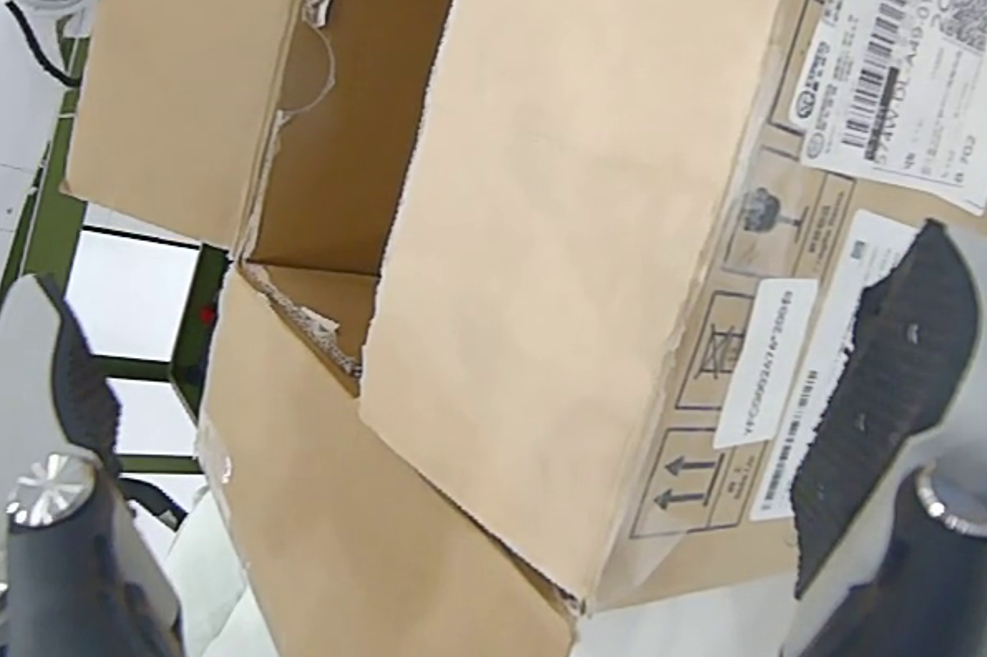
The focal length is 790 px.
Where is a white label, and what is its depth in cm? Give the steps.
Position in the image: (760, 389)
Edges: (743, 443), (792, 279)
Size in the image = sqrt((792 - 743)^2 + (443 - 279)^2) = 171 px
Actual size: about 5.0 cm
Depth = focal length * actual size / size in the image = 790 * 5.0 / 171 = 23.1 cm
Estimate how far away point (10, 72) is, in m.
0.54
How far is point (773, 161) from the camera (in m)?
0.19
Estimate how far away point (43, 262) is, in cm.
90.5
